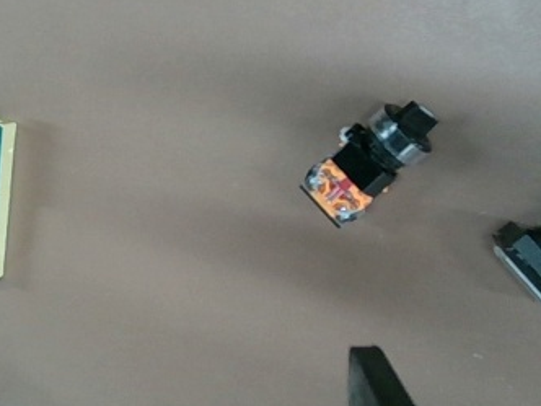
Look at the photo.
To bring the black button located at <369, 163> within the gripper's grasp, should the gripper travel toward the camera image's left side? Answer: no
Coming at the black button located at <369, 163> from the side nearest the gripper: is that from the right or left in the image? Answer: left
